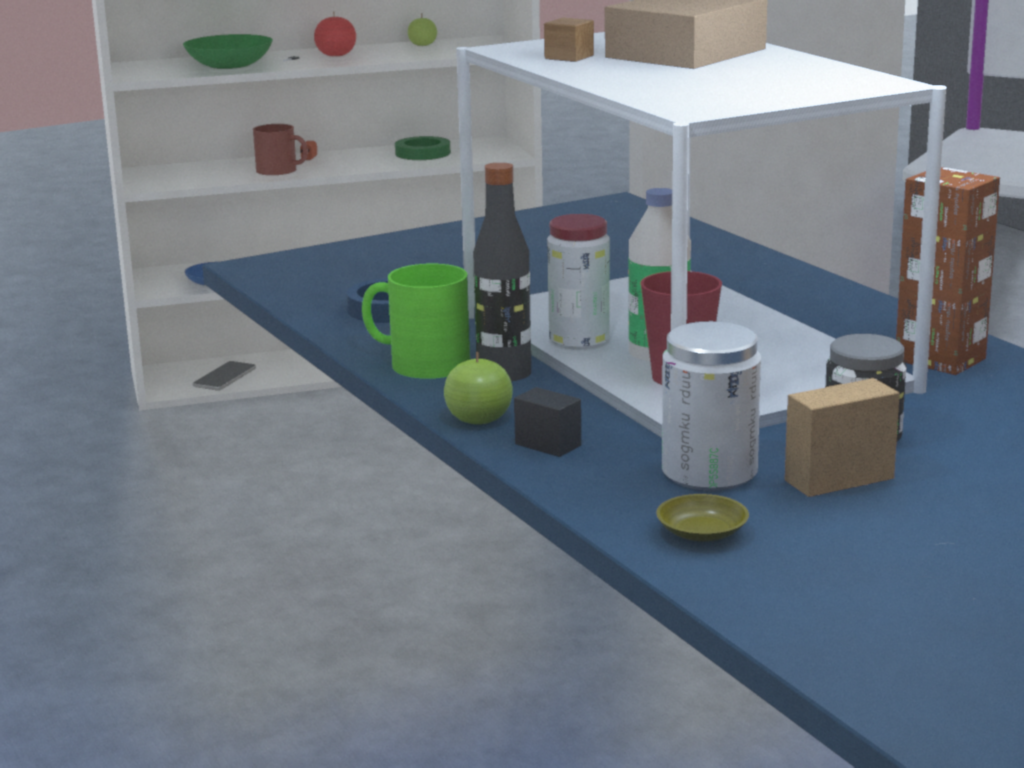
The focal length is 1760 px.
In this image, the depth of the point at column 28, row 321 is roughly four hundred seven centimetres.
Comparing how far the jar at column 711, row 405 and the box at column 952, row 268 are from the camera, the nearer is the jar.
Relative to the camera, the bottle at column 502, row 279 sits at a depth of one hundred eighty-five centimetres.
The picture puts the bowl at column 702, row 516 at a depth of one hundred fifty-six centimetres.
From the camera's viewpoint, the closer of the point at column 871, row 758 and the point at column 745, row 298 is the point at column 871, row 758.
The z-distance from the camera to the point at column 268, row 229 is three hundred seventy centimetres.
